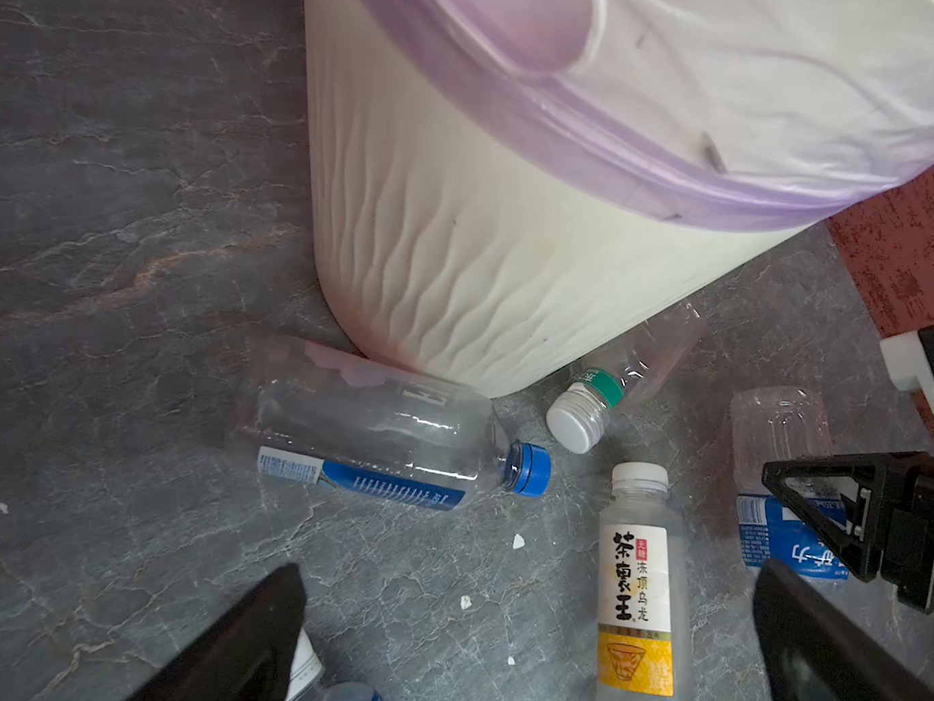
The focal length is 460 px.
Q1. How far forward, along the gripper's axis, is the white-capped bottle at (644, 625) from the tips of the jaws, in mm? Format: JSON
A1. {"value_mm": 107}

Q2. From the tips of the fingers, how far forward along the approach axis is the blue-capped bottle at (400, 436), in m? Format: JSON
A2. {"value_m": 0.134}

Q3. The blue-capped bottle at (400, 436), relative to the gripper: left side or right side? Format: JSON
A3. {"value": "left"}

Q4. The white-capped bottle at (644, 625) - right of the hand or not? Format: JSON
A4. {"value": true}

